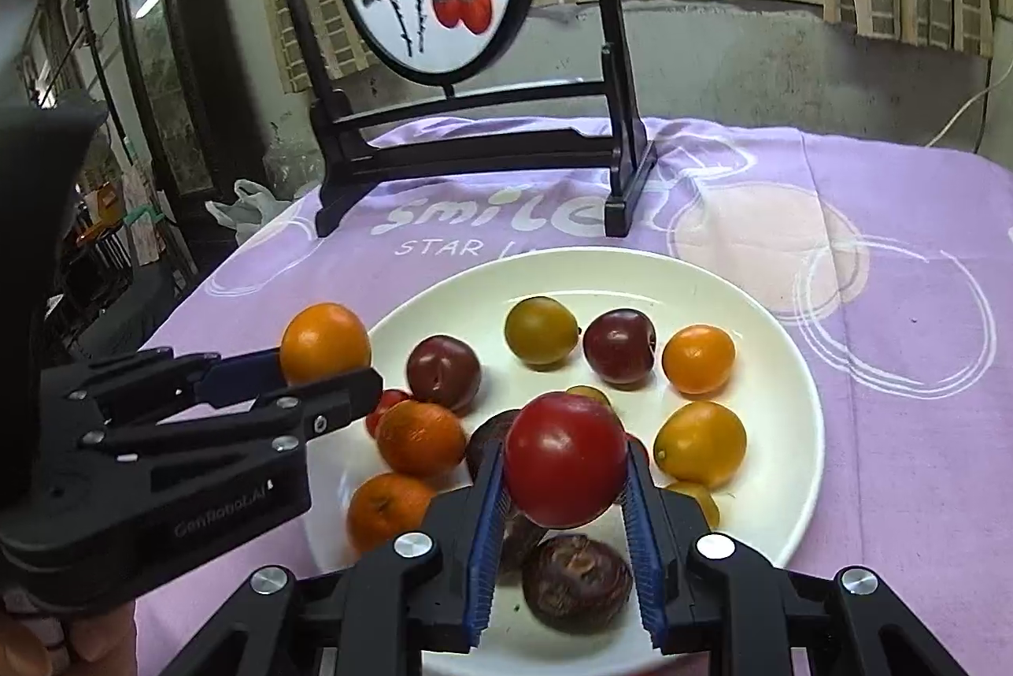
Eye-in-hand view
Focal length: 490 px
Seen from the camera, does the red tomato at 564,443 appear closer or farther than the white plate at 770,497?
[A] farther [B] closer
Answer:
[B]
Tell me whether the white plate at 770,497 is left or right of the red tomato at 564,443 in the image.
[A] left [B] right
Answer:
[B]
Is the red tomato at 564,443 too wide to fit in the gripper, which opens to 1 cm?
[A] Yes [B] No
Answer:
[A]
